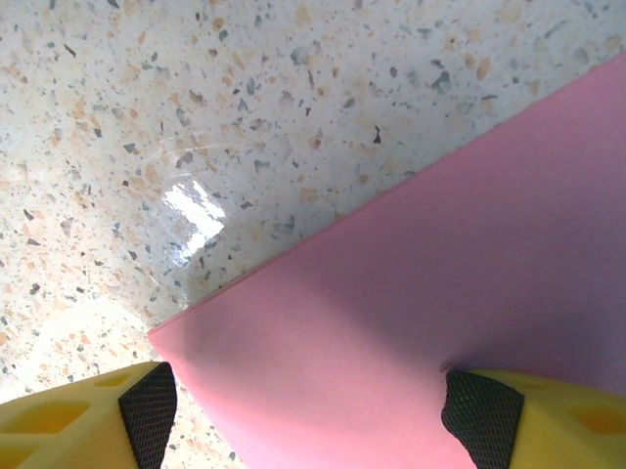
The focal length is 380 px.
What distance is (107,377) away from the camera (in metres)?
0.079

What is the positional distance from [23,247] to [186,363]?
0.178ft

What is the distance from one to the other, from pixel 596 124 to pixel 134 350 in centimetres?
11.9

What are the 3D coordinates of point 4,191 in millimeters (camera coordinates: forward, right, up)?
(99, -81, 12)

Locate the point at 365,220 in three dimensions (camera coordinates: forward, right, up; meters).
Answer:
(0.082, 0.011, 0.004)

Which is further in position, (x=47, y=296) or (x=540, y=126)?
(x=47, y=296)

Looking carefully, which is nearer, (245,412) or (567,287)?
(567,287)

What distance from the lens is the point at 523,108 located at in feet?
0.229

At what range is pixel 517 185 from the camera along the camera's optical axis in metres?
0.074

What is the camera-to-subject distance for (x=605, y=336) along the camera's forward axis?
79 millimetres

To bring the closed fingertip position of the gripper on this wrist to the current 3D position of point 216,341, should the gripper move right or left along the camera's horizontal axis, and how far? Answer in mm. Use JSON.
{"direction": "left", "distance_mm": 27}

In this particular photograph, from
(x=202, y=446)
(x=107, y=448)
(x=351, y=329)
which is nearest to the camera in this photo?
(x=107, y=448)

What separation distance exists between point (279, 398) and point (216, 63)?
0.082 m

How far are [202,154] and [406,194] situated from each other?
4.5 centimetres

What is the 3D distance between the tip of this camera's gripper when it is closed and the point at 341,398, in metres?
0.009

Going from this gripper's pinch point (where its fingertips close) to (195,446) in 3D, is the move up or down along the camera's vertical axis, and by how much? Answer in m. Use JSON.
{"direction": "down", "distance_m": 0.026}

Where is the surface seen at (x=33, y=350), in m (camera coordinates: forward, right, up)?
(0.114, -0.084, -0.034)

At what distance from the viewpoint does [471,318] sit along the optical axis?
0.083 meters

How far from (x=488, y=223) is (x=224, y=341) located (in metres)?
0.069

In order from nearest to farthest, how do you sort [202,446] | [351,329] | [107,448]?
[107,448], [351,329], [202,446]

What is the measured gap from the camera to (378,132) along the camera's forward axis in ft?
0.250

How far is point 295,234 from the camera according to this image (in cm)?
8.6

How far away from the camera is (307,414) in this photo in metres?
0.100

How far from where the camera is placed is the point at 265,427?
0.104 metres

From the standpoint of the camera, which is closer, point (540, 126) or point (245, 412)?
point (540, 126)

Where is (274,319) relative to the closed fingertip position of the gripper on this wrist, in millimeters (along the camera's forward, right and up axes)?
(1, -11, 15)
